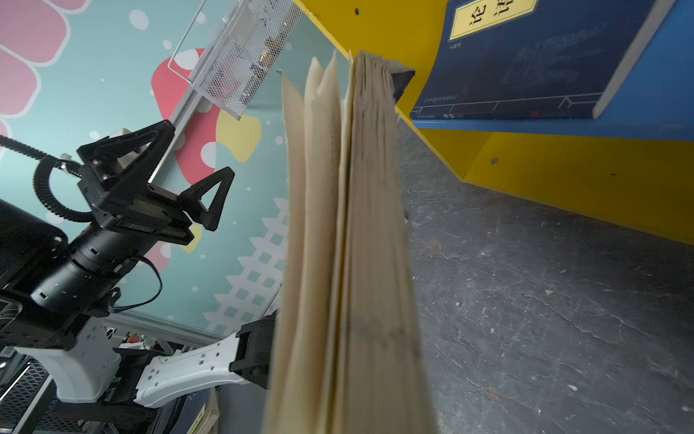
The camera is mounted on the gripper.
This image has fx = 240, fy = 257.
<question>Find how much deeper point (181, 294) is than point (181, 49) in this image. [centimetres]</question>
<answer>13.2 cm.</answer>
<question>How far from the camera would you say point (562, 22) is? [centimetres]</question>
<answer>18.3 cm.</answer>
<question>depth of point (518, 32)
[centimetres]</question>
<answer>21.2 cm.</answer>
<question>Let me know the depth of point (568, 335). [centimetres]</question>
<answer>22.2 cm.</answer>
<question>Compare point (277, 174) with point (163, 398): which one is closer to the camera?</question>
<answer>Point (163, 398).</answer>
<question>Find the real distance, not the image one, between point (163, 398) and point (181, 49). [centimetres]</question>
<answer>61.5 cm.</answer>
